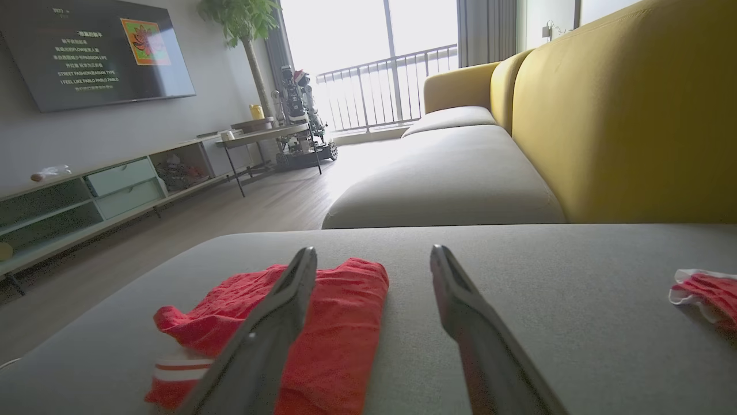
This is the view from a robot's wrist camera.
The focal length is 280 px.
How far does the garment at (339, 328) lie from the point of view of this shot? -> 0.8 feet
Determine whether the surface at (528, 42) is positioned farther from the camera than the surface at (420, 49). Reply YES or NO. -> NO
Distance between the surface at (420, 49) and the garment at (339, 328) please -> 11.9 feet
